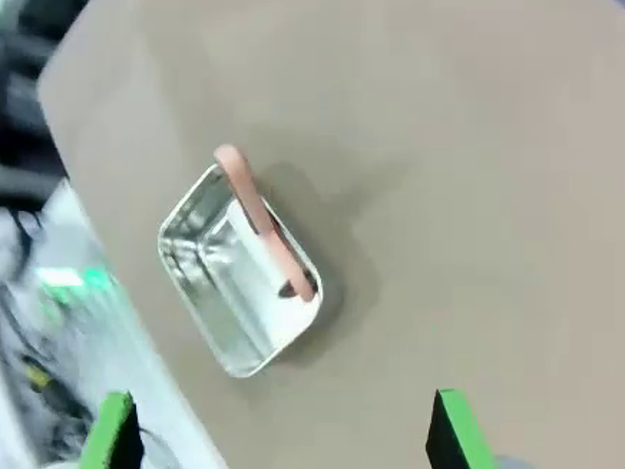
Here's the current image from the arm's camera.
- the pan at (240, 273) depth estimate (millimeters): 529
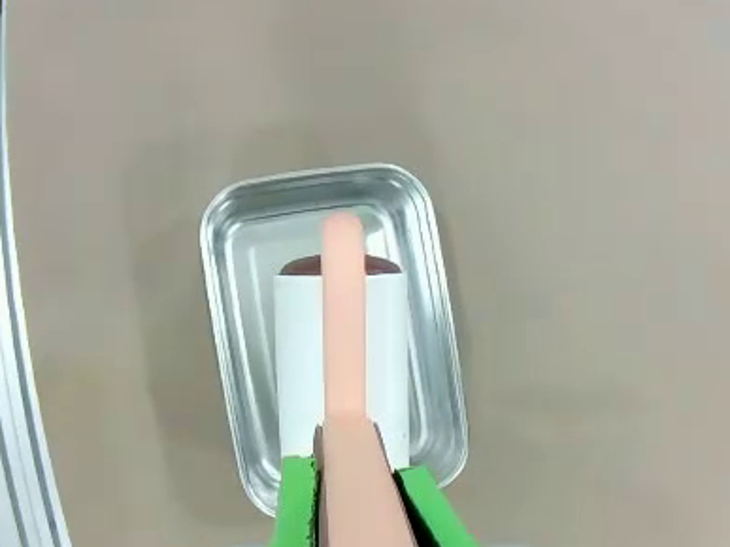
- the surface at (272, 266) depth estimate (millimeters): 413
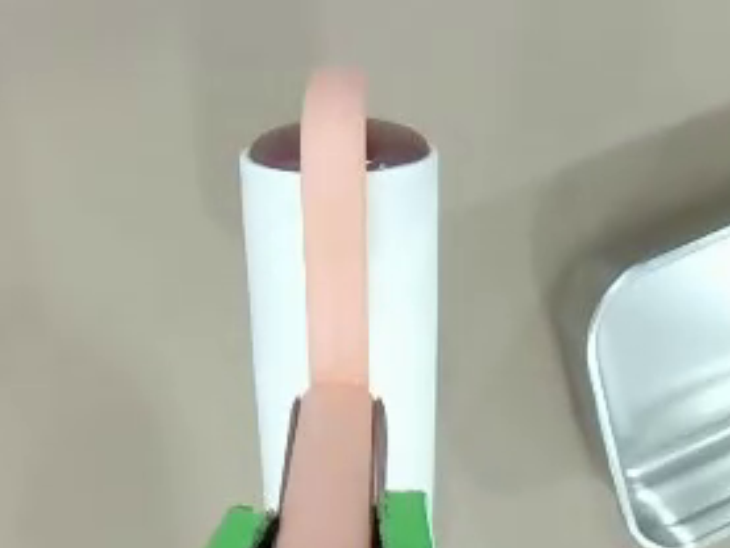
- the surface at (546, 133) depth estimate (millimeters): 366
